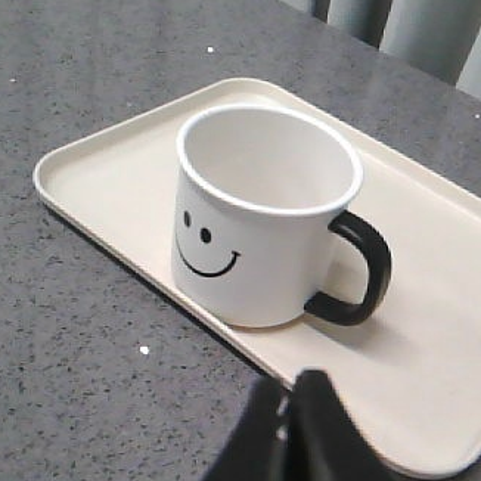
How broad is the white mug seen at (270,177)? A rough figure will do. 9 centimeters
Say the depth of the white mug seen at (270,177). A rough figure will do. 41 centimeters
